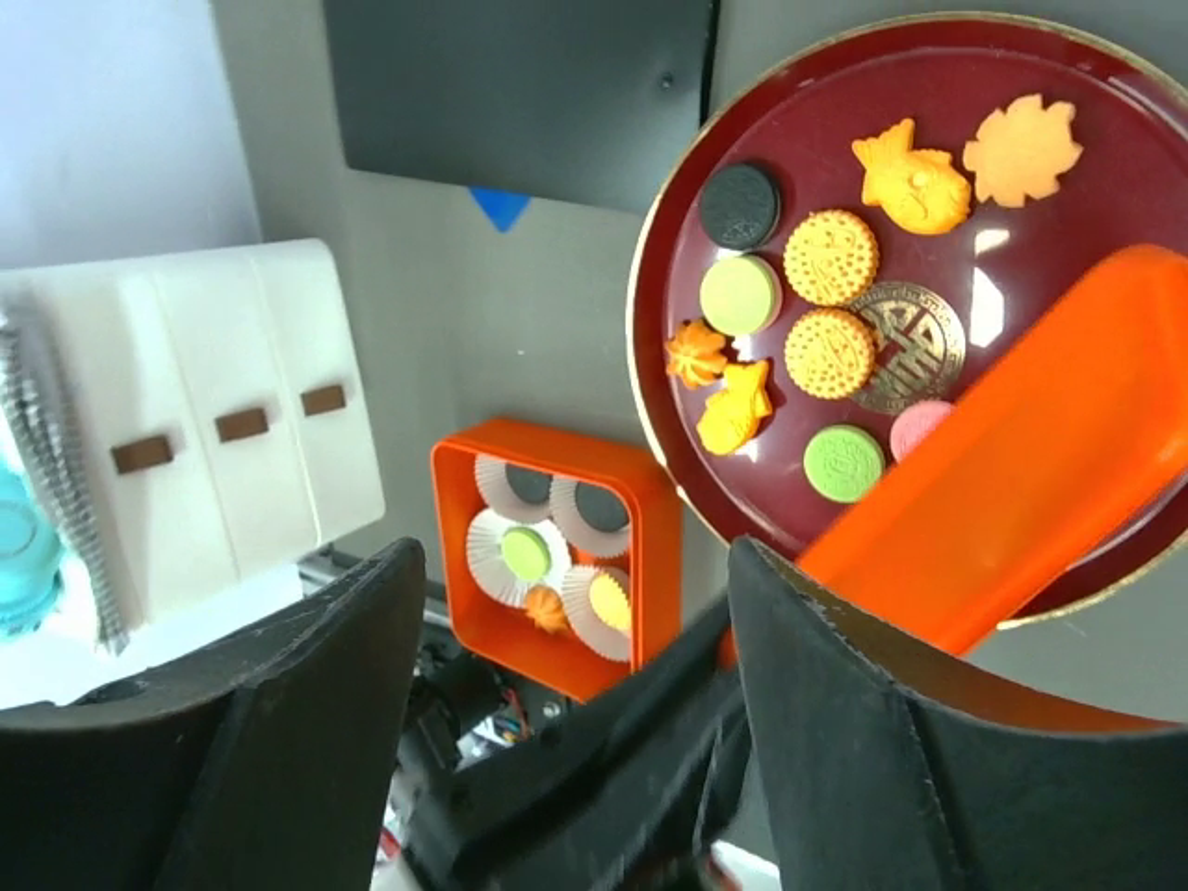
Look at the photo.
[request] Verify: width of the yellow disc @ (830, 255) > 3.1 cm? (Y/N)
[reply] Y.
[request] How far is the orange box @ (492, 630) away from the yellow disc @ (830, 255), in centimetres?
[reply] 40.7 cm.
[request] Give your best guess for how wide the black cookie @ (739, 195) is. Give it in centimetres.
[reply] 4.5 cm.
